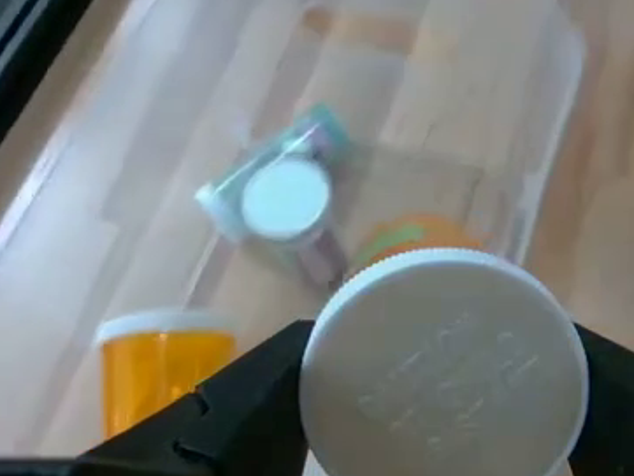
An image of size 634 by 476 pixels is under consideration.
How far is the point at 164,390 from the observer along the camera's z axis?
0.176 metres

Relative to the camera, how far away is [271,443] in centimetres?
7.7

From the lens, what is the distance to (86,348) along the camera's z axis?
24.3cm

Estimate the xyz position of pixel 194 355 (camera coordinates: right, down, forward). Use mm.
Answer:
(-38, 37, 182)

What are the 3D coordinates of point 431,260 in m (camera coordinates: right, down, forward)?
(0.017, 0.003, 0.082)

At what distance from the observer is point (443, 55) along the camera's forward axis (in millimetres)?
263

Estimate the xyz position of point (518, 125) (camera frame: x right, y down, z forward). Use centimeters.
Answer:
(8.7, -4.9, 23.7)

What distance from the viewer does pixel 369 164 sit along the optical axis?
247 mm

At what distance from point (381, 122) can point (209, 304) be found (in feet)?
0.357

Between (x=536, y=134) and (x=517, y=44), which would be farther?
(x=517, y=44)

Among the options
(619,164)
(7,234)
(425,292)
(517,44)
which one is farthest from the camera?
(7,234)

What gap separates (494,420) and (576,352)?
0.053 feet

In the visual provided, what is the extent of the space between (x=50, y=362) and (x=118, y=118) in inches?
4.74

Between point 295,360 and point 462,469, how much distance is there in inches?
1.21

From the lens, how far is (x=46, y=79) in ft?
1.041

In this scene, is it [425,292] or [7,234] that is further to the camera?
[7,234]

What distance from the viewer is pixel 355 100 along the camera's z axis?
0.263 metres

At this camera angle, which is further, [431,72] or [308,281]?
[431,72]

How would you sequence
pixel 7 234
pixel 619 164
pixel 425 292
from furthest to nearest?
pixel 7 234, pixel 619 164, pixel 425 292

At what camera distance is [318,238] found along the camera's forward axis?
0.175 metres

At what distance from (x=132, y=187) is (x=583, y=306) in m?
0.202

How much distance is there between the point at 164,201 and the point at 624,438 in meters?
0.226

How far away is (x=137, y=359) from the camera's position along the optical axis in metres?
0.182
